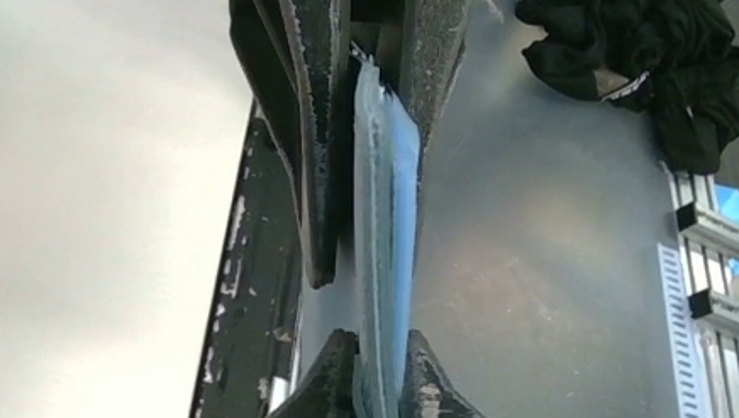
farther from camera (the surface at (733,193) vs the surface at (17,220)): The surface at (733,193)
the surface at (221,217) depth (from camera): 54.2 centimeters
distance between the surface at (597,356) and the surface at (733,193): 174.8 centimeters
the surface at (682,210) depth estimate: 83.4 centimeters
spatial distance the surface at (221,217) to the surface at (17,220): 13.6 centimeters
